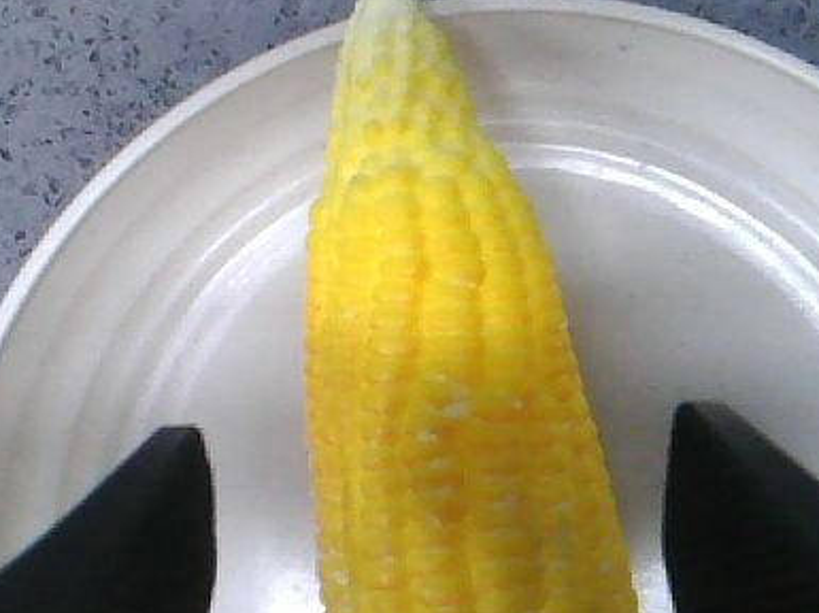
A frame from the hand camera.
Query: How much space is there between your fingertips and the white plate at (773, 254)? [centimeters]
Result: 9.9
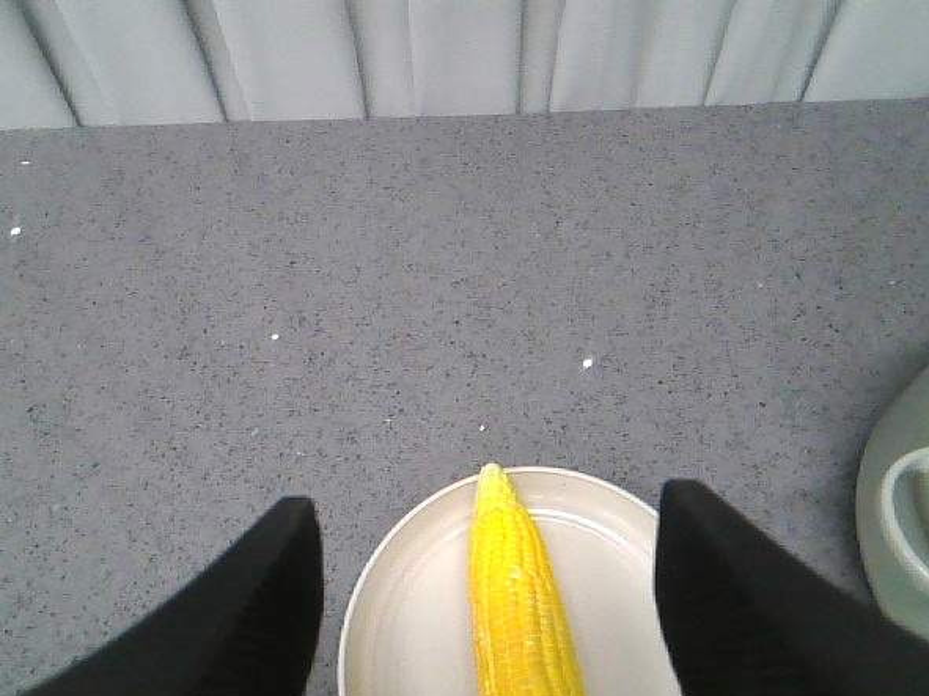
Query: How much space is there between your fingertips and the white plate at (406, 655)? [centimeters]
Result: 31.5
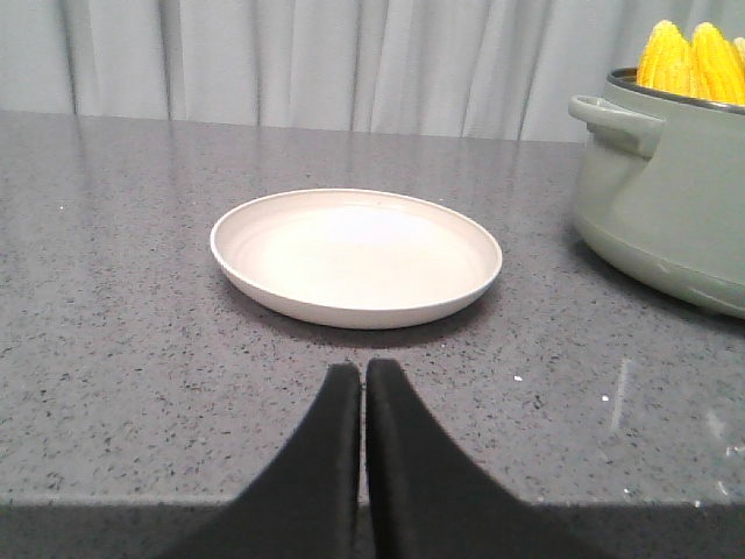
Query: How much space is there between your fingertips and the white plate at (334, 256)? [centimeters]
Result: 29.3
